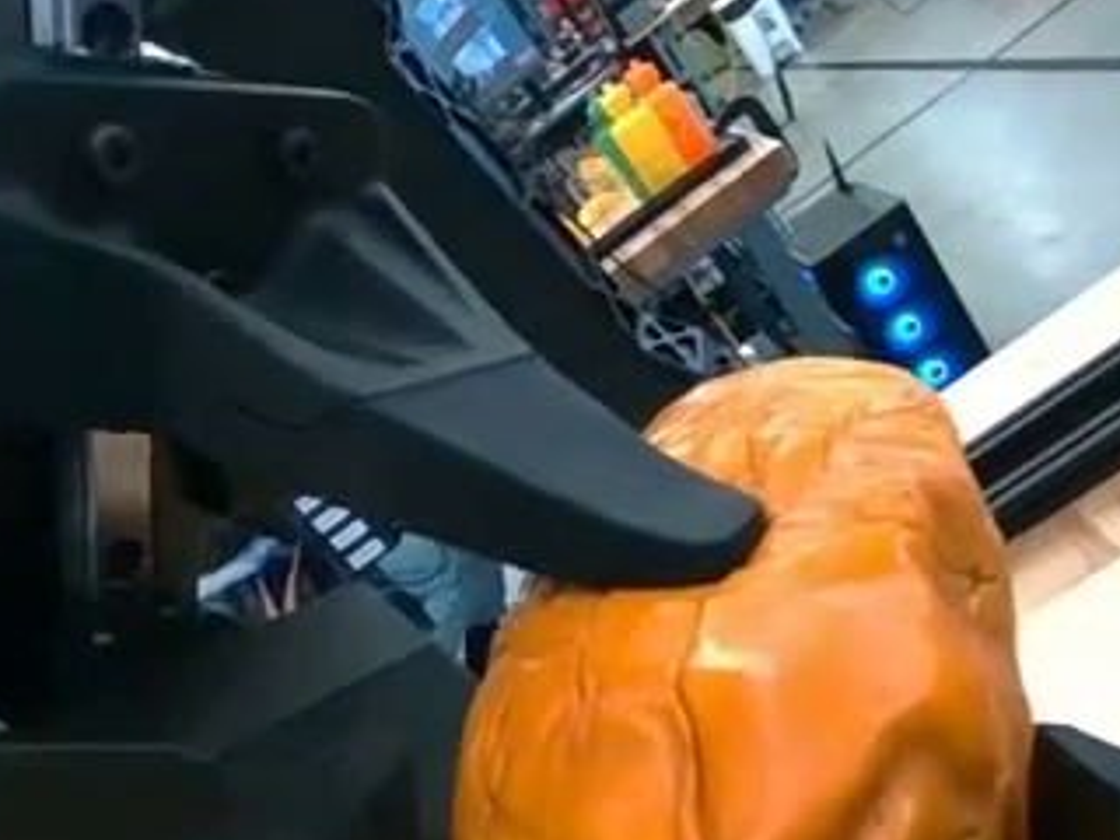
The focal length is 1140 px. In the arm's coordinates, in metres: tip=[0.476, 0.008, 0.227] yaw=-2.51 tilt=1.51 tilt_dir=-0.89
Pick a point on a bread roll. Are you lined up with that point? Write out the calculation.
Bread roll: pixel (757, 782)
Where the gripper would land if lowered straight down: (734, 772)
Gap right in the image ≈ 0.007 m
Gap up in the image ≈ -0.018 m
Image right, in the arm's axes = (cos(yaw), sin(yaw)) = (cos(-2.51), sin(-2.51)) = (-0.807, -0.590)
Image up, in the arm's axes = (-sin(yaw), cos(yaw)) = (0.590, -0.807)
Move = gap right · image right + gap up · image up = 0.007 · (-0.807, -0.590) + (-0.018) · (0.590, -0.807) = (-0.016, 0.010) m
Goal = tip + move = (0.476, 0.008) + (-0.016, 0.010) = (0.460, 0.018) m
Distance to move = √((-0.016)² + 0.010²) = 0.019 m
Lined up (within 0.02 m)? 0.019 < 0.02, so yes
